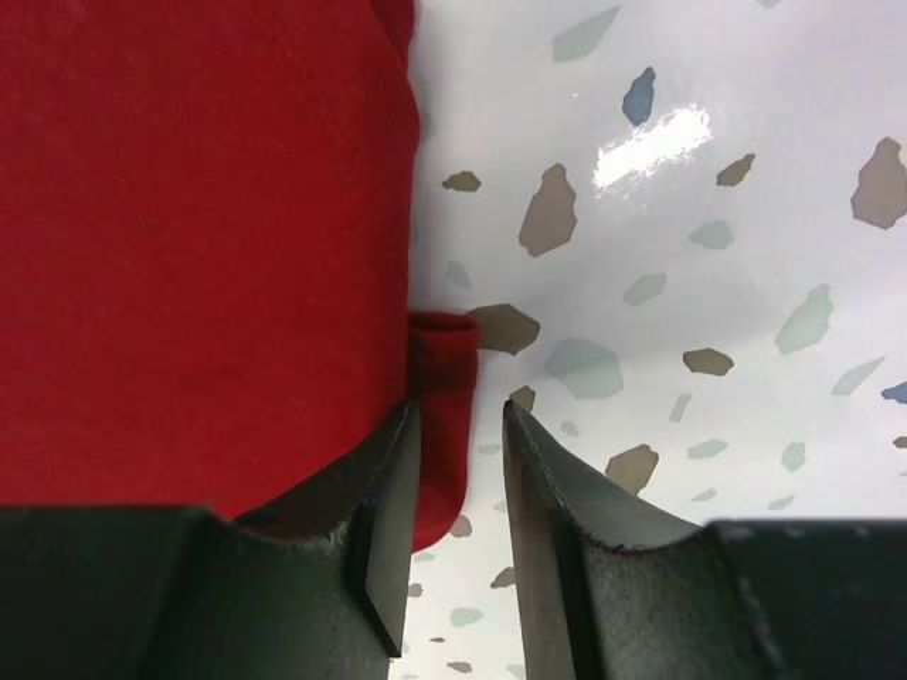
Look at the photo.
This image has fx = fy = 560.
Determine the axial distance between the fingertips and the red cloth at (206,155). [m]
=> 0.038 metres
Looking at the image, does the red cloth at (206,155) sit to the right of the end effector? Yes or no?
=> no
